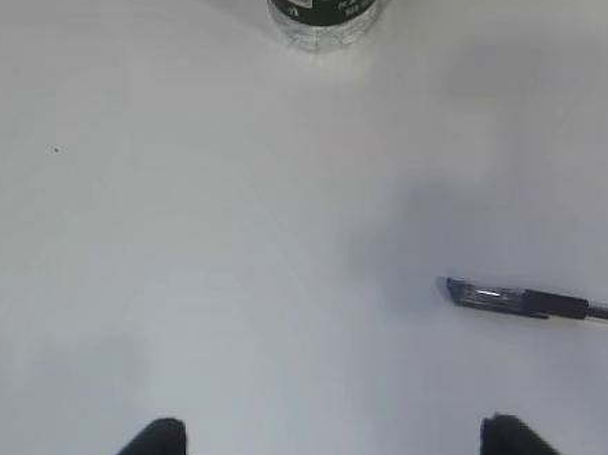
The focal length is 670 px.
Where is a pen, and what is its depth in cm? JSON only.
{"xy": [530, 303], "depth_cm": 32.8}
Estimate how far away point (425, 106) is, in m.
0.362
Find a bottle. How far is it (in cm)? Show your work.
Pixel: (322, 14)
Endpoints: (273, 16), (376, 16)
Apparent span = 376 - 273 = 103 px
Physical span ≈ 5.4 cm
Distance from the camera = focal length · physical span / apparent span = 670 · 5.4 / 103 = 35.1 cm
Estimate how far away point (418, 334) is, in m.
0.331
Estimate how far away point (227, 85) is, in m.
0.366
